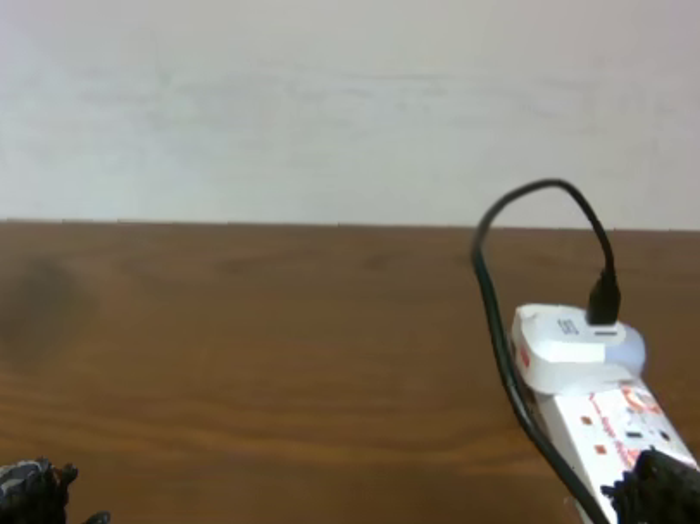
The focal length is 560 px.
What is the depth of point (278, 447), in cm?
33.4
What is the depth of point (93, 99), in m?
0.569
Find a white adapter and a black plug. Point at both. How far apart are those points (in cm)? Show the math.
White adapter: pixel (576, 359), depth ≈ 32.6 cm
Black plug: pixel (604, 302), depth ≈ 33.1 cm
Offset across the image ≈ 3.8 cm
Depth offset = 33.1 − 32.6 = 0.5 cm
Distance = √(offset across the image² + depth offset²) = √(3.8² + 0.5²) = 3.8 cm
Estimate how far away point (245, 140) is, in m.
0.583
